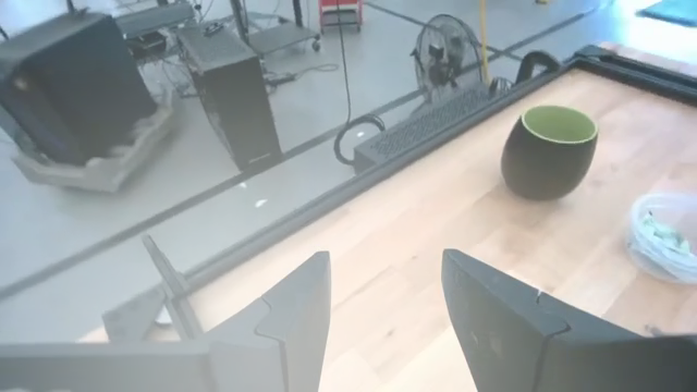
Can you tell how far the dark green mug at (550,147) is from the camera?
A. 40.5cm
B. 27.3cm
A.
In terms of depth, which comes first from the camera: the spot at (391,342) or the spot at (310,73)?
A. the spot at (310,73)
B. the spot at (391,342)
B.
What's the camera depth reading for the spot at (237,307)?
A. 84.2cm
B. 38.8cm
B.
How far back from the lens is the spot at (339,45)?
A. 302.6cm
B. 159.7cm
A.
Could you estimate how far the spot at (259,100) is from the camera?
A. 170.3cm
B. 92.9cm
A.
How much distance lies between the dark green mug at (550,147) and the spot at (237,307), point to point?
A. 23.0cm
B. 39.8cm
B.
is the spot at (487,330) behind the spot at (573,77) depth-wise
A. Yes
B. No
B.
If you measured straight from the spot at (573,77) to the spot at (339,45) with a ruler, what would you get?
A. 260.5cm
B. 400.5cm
A.
